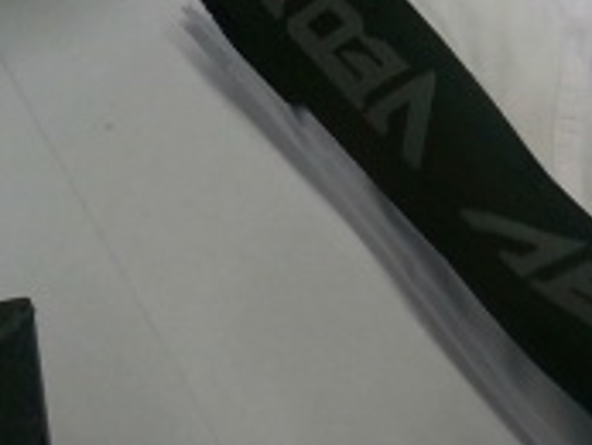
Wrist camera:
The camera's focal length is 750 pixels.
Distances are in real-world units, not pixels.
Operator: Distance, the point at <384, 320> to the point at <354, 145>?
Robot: 3.9 cm
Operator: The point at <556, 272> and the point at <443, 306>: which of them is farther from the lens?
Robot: the point at <443, 306>
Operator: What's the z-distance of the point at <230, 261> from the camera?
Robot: 17.7 cm
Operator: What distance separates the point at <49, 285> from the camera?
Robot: 18.3 cm
